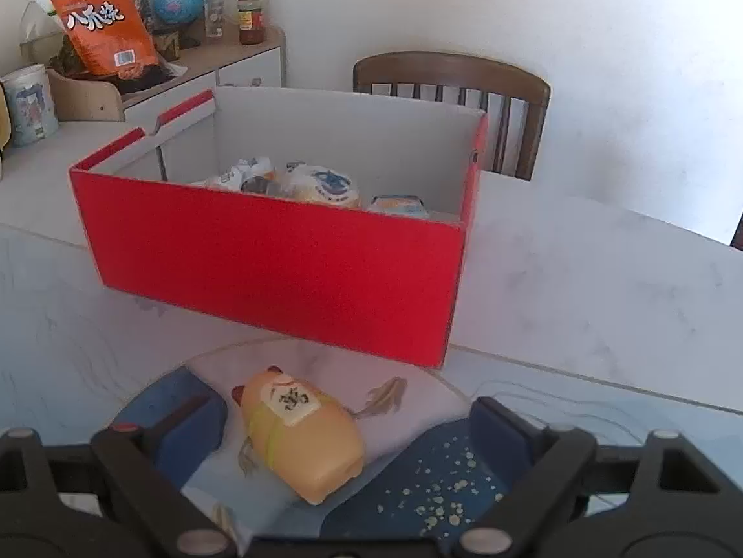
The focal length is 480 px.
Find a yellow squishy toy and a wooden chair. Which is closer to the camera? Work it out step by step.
Yellow squishy toy: at (301, 441), depth: about 21.5 cm
Wooden chair: at (456, 73), depth: about 98.8 cm
Compare the depths: 21.5 < 98.8
Closer: yellow squishy toy
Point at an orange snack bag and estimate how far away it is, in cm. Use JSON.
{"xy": [105, 24], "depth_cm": 65.2}
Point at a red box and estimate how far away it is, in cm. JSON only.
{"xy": [280, 260], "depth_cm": 28.2}
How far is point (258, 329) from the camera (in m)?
0.332
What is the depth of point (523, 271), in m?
0.389
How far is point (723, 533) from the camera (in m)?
0.045
